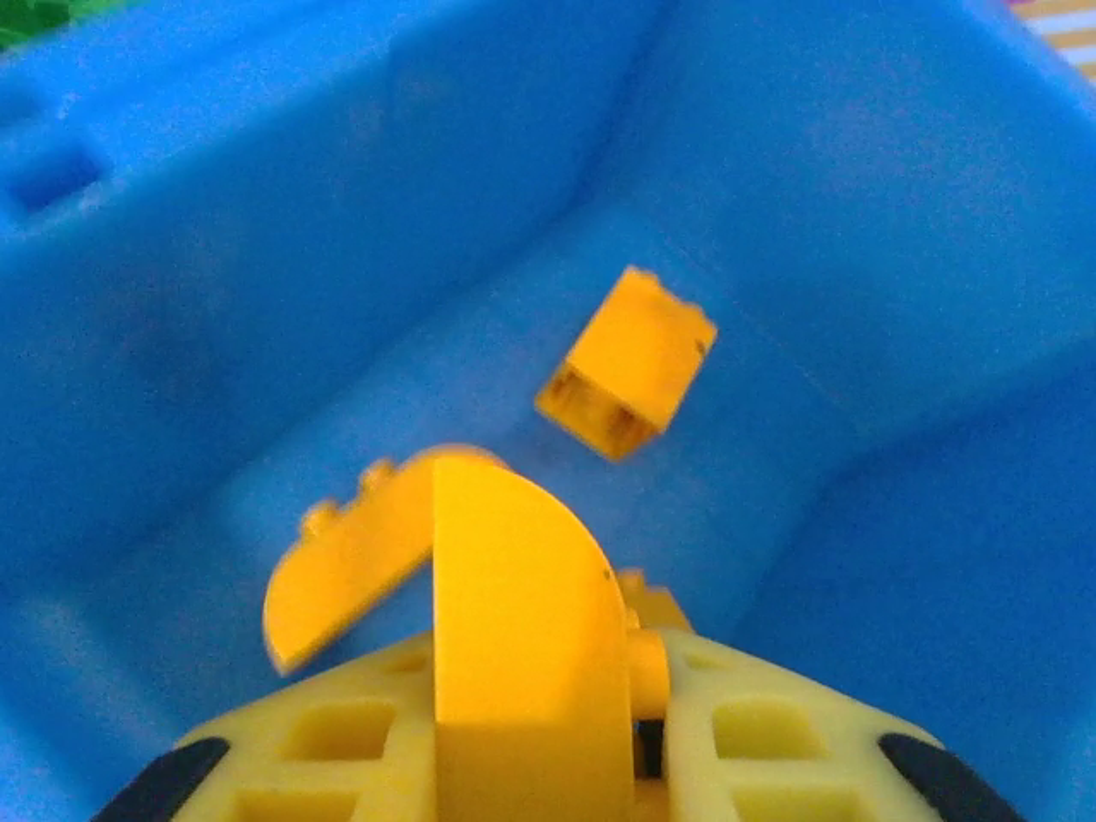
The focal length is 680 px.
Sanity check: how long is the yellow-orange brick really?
about 4.9 cm
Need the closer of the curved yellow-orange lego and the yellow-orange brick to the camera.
the curved yellow-orange lego
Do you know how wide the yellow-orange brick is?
about 3.2 cm
